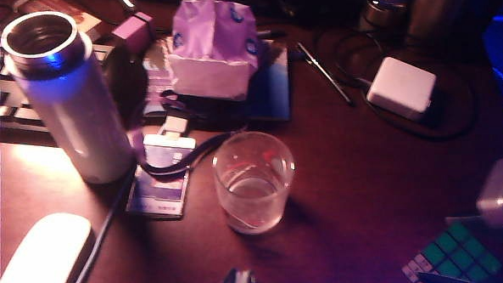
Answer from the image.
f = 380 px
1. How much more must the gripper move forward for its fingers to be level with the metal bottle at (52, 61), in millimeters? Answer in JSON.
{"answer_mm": 220}
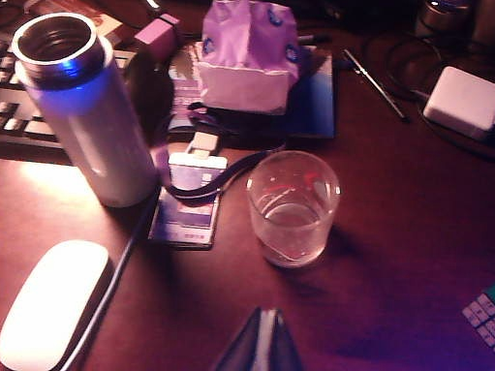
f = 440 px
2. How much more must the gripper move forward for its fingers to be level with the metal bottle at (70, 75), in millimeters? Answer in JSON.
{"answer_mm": 226}
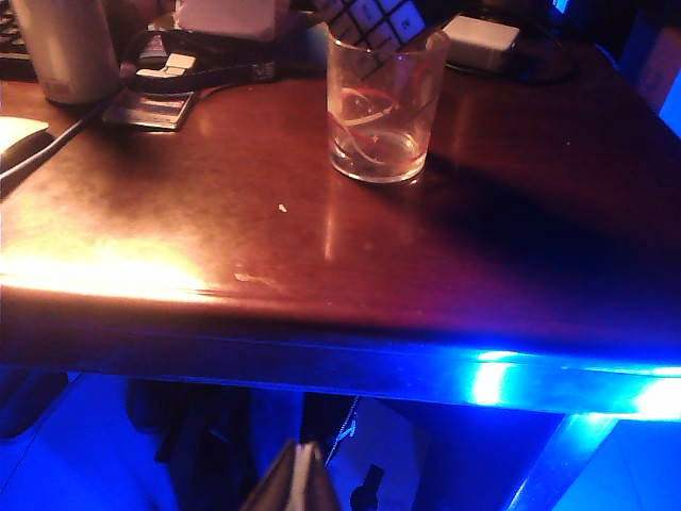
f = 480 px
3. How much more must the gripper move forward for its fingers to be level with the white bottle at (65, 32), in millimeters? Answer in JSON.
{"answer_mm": 349}
